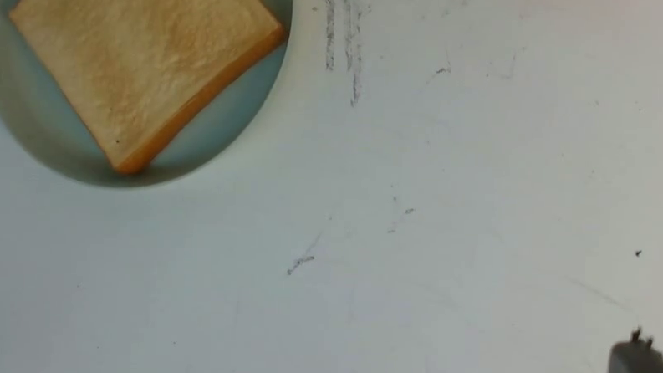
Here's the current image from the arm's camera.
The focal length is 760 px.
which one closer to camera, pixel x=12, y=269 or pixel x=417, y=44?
pixel x=417, y=44

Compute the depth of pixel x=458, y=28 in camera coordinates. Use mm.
about 376 millimeters

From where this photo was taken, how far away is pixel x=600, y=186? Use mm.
about 349 millimeters

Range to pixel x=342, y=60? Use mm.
about 393 millimeters

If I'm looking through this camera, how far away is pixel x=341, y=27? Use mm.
about 395 millimeters

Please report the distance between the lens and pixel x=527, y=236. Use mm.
about 358 millimeters

